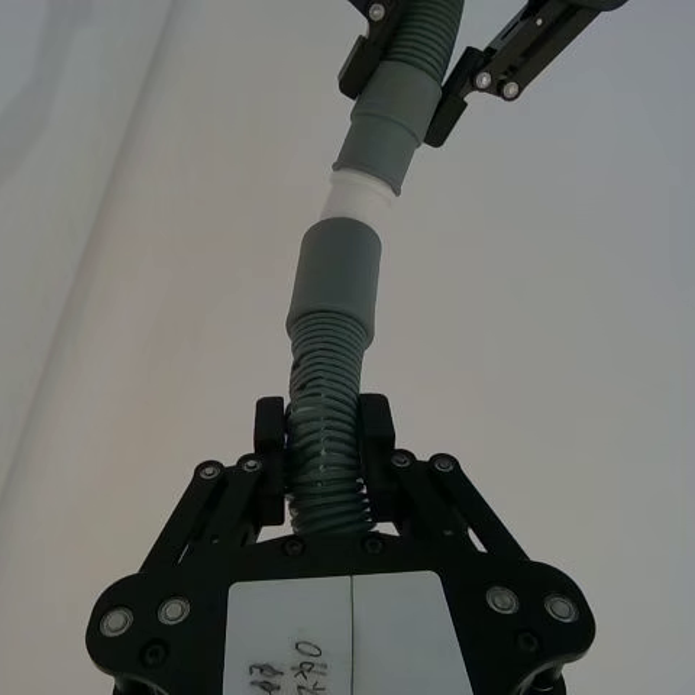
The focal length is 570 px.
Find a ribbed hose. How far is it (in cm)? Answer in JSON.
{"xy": [329, 340], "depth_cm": 16.7}
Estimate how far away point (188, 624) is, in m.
0.102
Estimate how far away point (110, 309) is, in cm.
37.5
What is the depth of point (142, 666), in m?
0.095
